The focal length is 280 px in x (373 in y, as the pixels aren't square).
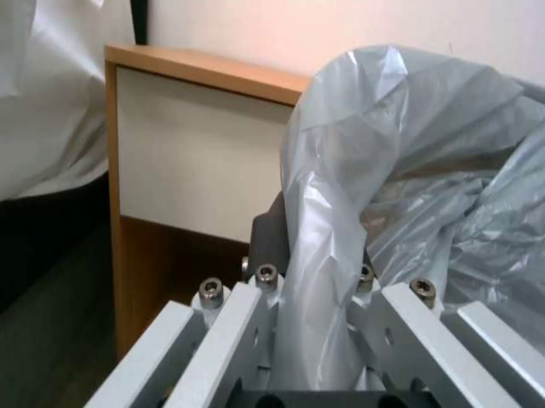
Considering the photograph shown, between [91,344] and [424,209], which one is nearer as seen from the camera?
[424,209]

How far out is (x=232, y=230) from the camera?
37.0 cm

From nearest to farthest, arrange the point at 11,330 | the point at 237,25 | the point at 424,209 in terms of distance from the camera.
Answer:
the point at 424,209
the point at 11,330
the point at 237,25

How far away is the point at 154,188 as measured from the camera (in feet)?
1.16

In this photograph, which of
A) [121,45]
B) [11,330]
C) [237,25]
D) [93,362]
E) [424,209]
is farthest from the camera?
[237,25]

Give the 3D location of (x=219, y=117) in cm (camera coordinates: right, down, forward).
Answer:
(-6.3, -7.6, 32.4)

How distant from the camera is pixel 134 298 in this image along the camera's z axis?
449 millimetres

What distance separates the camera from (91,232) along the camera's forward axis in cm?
50.1

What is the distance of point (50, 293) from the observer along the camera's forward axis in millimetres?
441

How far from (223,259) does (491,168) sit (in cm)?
61.9

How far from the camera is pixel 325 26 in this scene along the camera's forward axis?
23.50 inches

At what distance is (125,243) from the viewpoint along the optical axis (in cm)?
39.3

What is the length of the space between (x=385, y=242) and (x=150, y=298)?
478mm

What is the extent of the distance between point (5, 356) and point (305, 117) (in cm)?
49.0

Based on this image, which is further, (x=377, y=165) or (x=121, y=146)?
(x=121, y=146)

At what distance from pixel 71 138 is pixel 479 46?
0.77m

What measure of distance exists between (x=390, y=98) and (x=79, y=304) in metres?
0.61

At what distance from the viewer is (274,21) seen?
1.963 ft

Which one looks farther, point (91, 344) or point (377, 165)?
point (91, 344)

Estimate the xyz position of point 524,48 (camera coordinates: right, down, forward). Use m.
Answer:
(0.538, -0.251, 0.589)

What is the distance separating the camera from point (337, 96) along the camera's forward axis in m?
0.14

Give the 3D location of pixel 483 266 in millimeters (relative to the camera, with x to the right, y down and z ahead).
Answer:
(125, 28, 163)

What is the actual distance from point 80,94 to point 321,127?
0.36m
